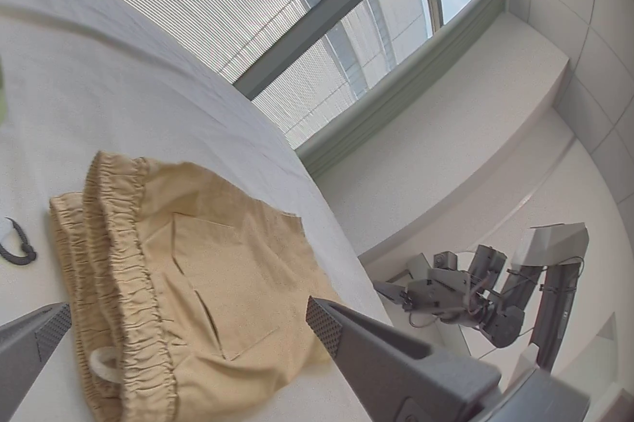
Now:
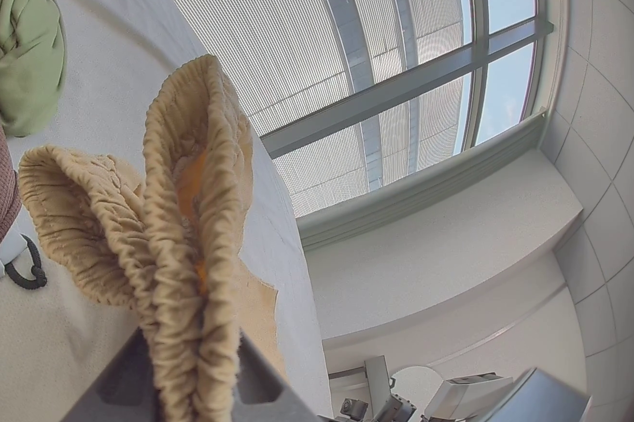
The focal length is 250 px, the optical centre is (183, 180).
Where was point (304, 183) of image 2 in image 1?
[295, 117]
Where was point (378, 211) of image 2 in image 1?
[374, 119]
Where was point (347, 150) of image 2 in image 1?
[325, 70]
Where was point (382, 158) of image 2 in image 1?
[362, 68]
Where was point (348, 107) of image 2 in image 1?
[308, 25]
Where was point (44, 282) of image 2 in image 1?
[35, 257]
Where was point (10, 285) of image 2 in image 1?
[4, 264]
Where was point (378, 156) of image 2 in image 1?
[357, 68]
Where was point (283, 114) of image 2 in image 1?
[250, 56]
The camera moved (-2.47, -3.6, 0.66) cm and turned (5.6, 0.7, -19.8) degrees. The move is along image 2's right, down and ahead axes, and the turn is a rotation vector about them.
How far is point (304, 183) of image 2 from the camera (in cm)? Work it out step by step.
Same point in image 1: (295, 117)
Lens distortion: too large to triangulate
Depth by eye ≈ 165.5 cm
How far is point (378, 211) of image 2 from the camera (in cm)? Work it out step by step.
Same point in image 1: (374, 119)
Lens distortion: too large to triangulate
Depth by eye ≈ 160.4 cm
